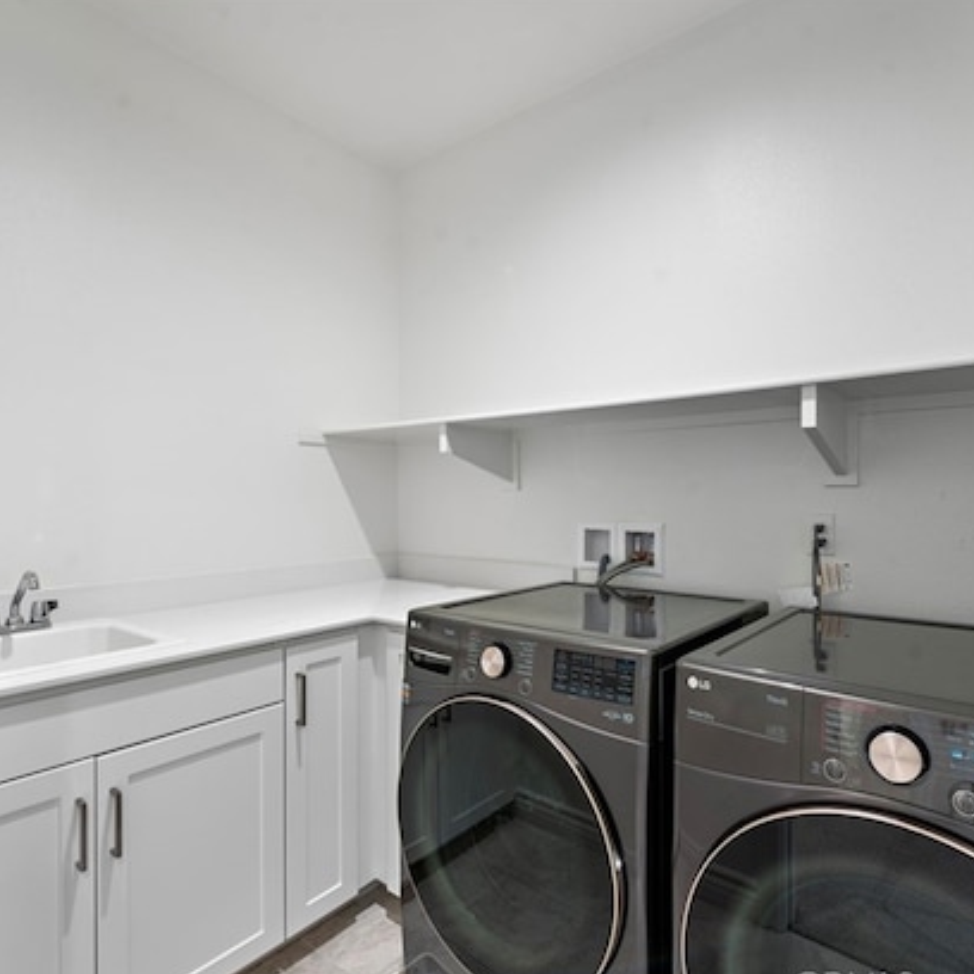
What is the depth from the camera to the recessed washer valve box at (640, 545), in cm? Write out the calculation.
Edge pixels: (644, 523), (644, 573)
True span parallel to the image plane ≈ 15.5 cm
Span in the image = 573 − 523 = 50 px
Focal length ≈ 610 px
Depth = focal length × true span ÷ span in the image = 610 × 15.5 ÷ 50 = 189.1 cm
